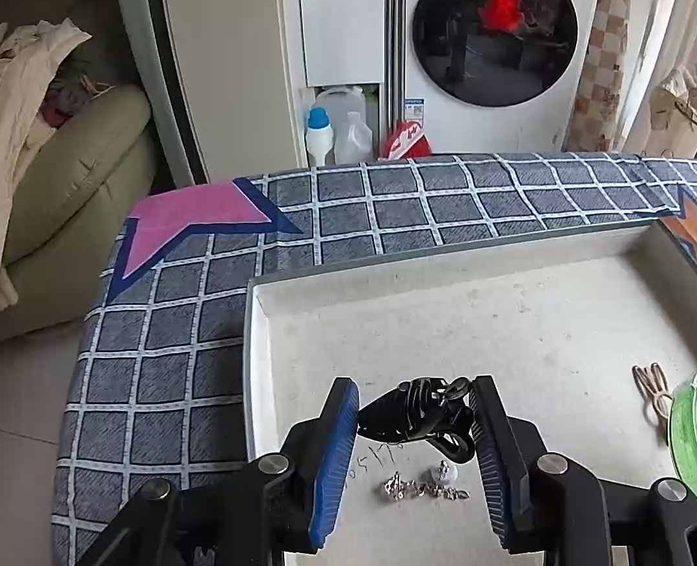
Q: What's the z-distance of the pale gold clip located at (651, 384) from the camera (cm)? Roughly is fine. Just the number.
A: 18
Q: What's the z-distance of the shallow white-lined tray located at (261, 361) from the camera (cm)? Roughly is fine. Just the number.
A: 21
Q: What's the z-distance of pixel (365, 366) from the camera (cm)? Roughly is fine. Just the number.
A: 22
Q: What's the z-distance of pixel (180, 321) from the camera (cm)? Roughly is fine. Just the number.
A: 26
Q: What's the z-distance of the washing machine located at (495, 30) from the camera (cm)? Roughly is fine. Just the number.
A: 92
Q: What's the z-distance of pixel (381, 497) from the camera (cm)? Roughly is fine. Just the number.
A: 17
